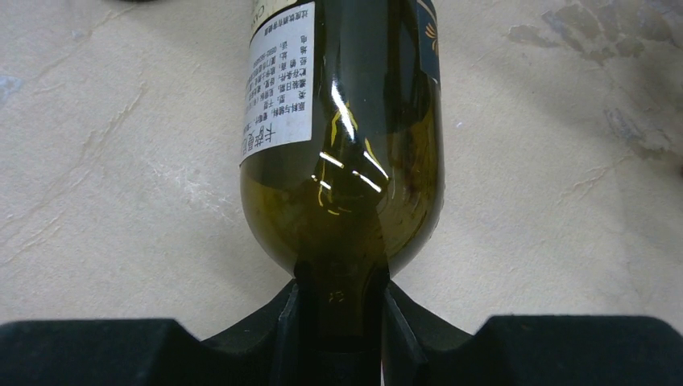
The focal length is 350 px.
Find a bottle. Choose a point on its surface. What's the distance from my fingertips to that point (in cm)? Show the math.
Where the fingertips would meet: at (342, 283), depth ~ 14.6 cm
Bottle: at (342, 166), depth ~ 10.2 cm
Forward = object depth - fingertip depth = 10.2 - 14.6 = -4.4 cm
Right of the fingertips ~ 0.1 cm
Down from the fingertips ~ -4.5 cm
Total distance = sqrt(forward**2 + right**2 + down**2) = sqrt((-4.4)**2 + 0.1**2 + (-4.5)**2) = 6.3 cm
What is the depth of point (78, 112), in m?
0.164
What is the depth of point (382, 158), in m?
0.105
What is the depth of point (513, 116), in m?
0.197
